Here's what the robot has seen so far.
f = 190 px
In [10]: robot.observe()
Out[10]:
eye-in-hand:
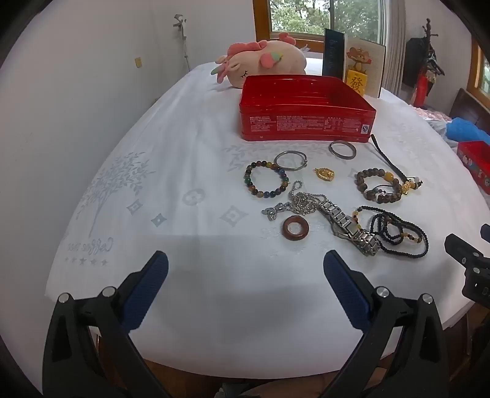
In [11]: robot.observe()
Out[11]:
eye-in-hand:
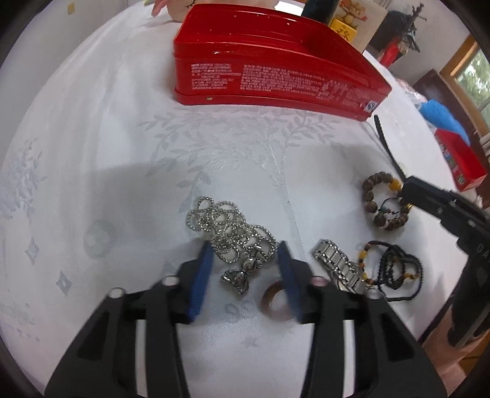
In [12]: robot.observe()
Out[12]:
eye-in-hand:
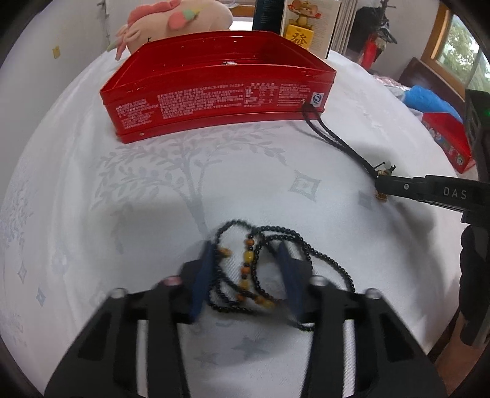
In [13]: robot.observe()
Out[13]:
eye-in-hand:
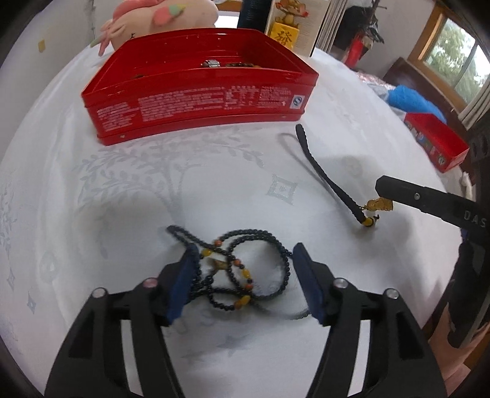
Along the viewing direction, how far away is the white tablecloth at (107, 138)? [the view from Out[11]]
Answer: ~13.7 cm
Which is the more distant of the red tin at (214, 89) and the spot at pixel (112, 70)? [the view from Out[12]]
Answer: the spot at pixel (112, 70)
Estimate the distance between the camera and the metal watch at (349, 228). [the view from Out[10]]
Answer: ~18.7 cm
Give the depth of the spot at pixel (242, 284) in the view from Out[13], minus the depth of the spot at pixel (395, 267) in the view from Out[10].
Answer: -3.1 cm
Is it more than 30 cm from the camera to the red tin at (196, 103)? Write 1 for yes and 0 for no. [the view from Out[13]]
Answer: 0
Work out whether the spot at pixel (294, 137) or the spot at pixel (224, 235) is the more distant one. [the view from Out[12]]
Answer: the spot at pixel (294, 137)
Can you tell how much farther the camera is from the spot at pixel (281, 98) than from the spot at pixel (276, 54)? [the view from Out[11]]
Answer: ~4.9 cm
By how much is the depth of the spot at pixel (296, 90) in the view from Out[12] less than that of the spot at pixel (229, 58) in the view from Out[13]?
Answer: 12.6 cm
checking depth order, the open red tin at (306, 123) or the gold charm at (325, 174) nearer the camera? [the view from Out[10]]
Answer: the gold charm
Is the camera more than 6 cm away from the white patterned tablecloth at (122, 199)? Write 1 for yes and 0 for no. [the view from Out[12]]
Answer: 1
